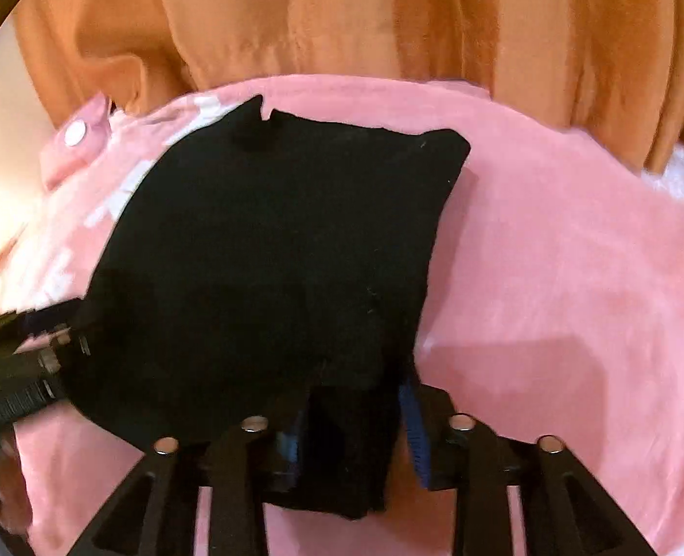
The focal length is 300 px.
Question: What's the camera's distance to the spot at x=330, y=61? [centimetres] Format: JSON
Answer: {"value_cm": 28.3}

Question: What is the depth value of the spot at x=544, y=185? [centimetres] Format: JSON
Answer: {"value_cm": 18.5}

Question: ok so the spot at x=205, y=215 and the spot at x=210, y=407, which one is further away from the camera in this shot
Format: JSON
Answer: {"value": "spot at x=205, y=215"}

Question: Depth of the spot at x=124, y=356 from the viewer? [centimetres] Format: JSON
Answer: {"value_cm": 12.9}

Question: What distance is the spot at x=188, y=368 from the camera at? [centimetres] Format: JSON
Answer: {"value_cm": 12.5}

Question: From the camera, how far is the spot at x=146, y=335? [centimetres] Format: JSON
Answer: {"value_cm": 13.3}

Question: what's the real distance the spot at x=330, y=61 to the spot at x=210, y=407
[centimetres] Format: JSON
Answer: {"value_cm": 35.1}

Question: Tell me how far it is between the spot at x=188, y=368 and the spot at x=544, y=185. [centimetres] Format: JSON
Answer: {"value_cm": 26.1}

